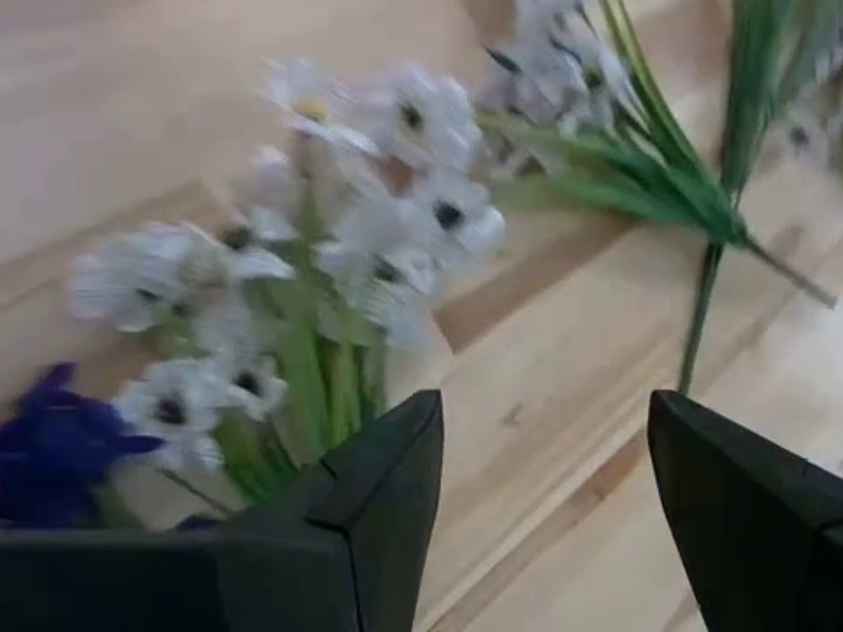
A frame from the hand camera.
Query: left or right of the jaws: the white blossoms at (348,229)
Result: Left
Query: Is it an upward or downward move in the gripper's image to point at the white blossoms at (348,229)?
Result: Up
Query: fingertips to the white blossoms at (348,229), forward component along the tool axis only?
Result: 7.7 centimeters
